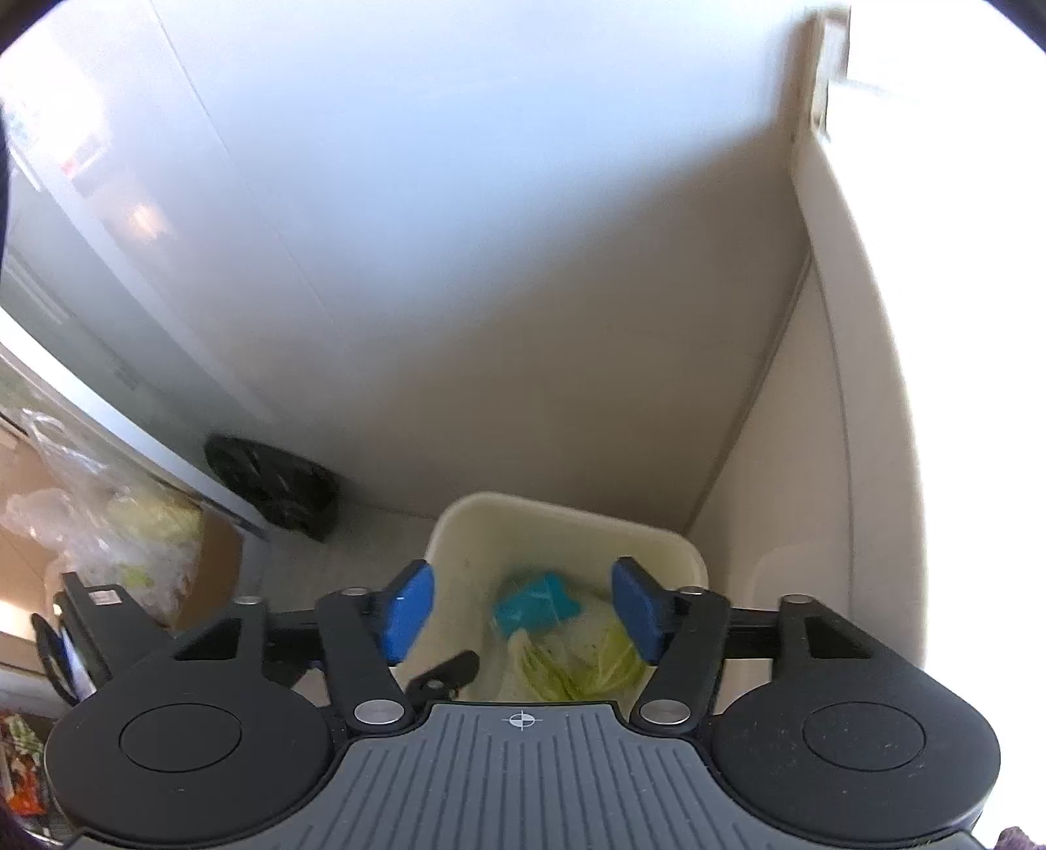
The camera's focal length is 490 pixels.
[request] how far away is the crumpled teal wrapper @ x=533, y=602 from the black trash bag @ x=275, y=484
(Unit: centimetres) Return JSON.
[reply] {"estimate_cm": 59.2}
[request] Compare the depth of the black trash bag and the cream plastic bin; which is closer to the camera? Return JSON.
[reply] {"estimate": "cream plastic bin"}
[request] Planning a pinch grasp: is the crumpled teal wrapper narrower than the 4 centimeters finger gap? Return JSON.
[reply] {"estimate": false}
